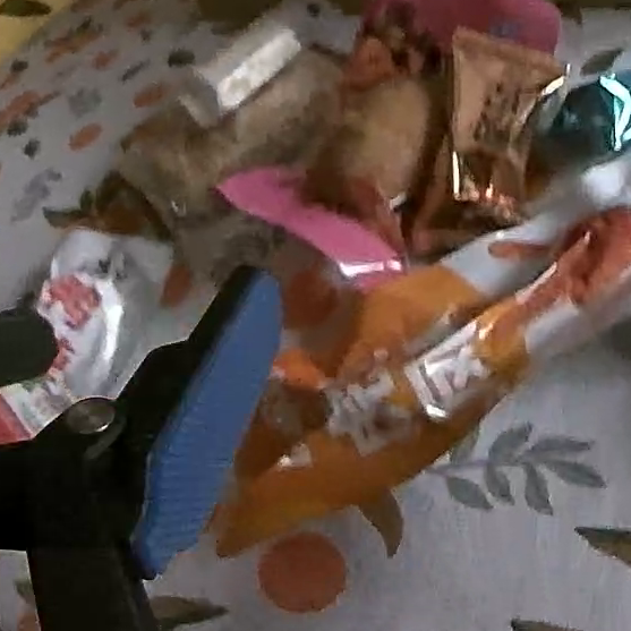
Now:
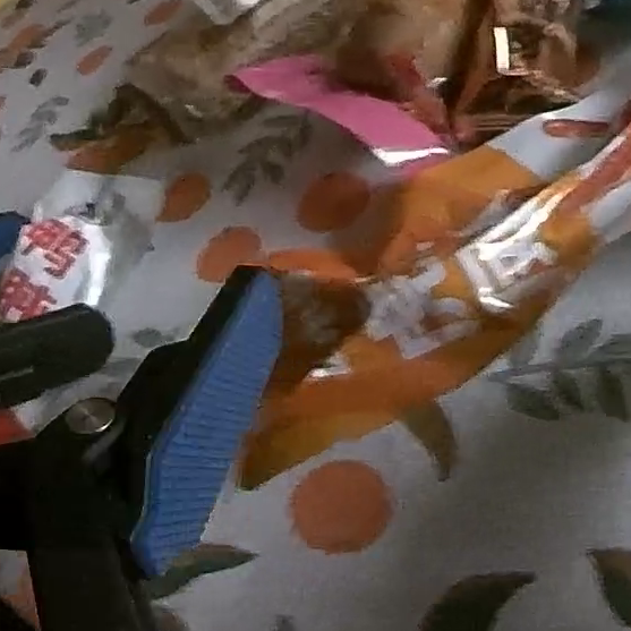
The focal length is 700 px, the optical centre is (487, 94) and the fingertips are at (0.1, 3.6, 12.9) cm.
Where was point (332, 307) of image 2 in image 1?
[298, 403]
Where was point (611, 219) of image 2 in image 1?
[542, 340]
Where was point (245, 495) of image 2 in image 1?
[220, 562]
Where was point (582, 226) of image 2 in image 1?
[517, 345]
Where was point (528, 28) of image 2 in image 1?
[480, 155]
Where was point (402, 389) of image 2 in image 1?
[356, 480]
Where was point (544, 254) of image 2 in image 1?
[480, 370]
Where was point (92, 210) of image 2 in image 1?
[104, 268]
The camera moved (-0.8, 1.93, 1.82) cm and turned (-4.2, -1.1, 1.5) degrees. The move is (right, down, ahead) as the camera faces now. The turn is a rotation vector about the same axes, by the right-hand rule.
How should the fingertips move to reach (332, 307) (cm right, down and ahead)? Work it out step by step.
In image 1: (298, 403)
Lens distortion: too large to triangulate
Estimated depth ≈ 13.5 cm
Right of the camera ≈ -3.2 cm
Down from the camera ≈ 4.3 cm
From the fingertips = (right, down, depth) − fingertips = (-3.2, 4.3, 13.5) − (0.1, 3.6, 12.9) = (-3.3, 0.7, 0.6) cm
Between the fingers? maybe
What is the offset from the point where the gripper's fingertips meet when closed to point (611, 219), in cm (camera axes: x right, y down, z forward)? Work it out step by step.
In image 1: (542, 340)
Lens distortion: too large to triangulate
Estimated depth ≈ 13.6 cm
Right of the camera = (x − centre x) × depth ÷ focal length = (611 − 487) × 13.6 ÷ 700 = 2.4 cm
Down from the camera = (y − centre y) × depth ÷ focal length = (219 − 94) × 13.6 ÷ 700 = 2.4 cm
From the fingertips = (right, down, depth) − fingertips = (2.4, 2.4, 13.6) − (0.1, 3.6, 12.9) = (2.3, -1.2, 0.7) cm
Between the fingers? maybe
